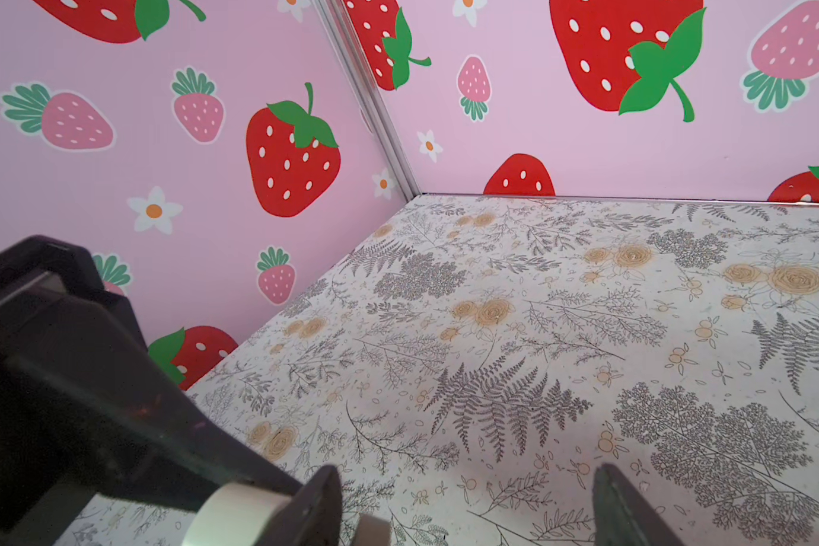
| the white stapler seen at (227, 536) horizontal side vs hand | left |
